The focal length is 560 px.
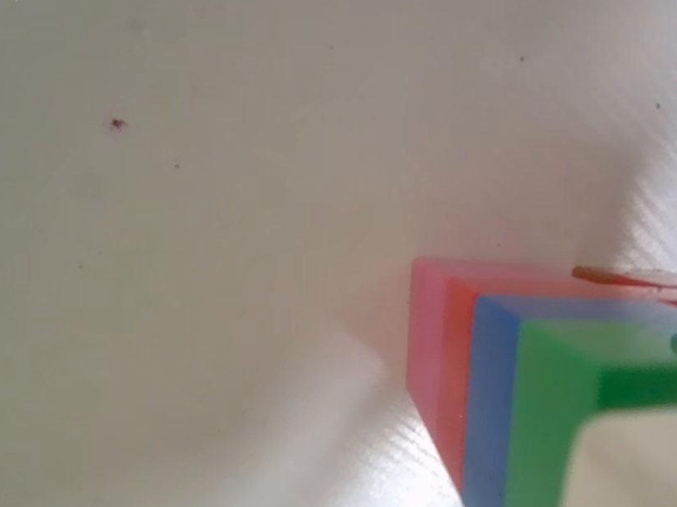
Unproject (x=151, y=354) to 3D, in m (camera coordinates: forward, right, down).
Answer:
(0.130, -0.038, 0.021)

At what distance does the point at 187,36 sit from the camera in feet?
0.411

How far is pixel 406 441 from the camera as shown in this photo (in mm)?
138

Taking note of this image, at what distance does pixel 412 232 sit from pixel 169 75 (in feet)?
0.186

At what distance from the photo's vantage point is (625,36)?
13.4 cm

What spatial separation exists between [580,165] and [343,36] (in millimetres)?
63

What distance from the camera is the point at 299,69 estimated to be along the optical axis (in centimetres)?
12.8

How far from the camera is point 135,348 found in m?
0.130

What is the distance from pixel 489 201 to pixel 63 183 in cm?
8.8

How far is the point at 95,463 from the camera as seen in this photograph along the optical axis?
0.430ft

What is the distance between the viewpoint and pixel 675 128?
0.452 feet

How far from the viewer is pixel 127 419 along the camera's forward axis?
13.1 cm

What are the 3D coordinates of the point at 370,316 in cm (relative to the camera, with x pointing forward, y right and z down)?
(13.4, 0.8, 1.4)

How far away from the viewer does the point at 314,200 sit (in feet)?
0.428

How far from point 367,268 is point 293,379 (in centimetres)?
3.0

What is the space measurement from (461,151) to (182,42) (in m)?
0.060

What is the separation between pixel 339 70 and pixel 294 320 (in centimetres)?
5.2

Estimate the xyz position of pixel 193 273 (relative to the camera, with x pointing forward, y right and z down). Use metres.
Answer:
(0.129, -0.029, 0.005)
